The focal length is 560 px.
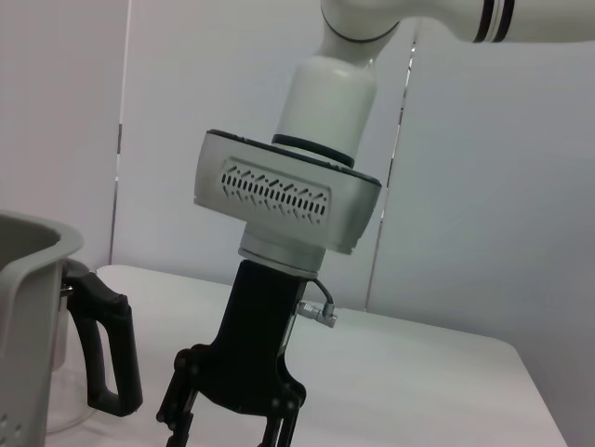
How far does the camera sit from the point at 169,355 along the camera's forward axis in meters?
0.582

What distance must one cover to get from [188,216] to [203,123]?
0.445 feet

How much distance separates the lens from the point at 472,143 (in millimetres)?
759

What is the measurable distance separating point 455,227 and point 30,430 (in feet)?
2.094

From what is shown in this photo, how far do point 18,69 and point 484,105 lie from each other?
557 millimetres

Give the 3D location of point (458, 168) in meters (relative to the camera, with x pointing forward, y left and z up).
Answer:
(0.767, -0.226, 0.080)

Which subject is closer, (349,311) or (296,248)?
(296,248)

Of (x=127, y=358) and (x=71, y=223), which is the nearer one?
(x=127, y=358)

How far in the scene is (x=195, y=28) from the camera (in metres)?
0.774

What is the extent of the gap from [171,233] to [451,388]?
443 mm

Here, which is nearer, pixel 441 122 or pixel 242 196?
pixel 242 196

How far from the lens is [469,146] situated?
2.495 ft

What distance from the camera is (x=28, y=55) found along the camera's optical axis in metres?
0.592

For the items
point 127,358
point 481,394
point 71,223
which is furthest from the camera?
point 71,223

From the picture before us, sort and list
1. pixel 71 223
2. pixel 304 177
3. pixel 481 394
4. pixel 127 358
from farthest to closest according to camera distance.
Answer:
1. pixel 71 223
2. pixel 481 394
3. pixel 127 358
4. pixel 304 177

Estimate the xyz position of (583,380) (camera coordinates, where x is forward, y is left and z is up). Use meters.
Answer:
(0.792, -0.404, -0.212)

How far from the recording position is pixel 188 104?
31.30 inches

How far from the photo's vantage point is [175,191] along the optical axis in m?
0.820

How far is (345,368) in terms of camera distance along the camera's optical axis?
613mm

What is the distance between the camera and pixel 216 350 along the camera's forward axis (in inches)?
13.33

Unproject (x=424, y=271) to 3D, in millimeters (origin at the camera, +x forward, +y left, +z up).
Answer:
(798, -187, -62)

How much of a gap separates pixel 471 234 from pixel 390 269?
0.121 metres

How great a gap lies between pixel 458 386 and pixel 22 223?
491 millimetres
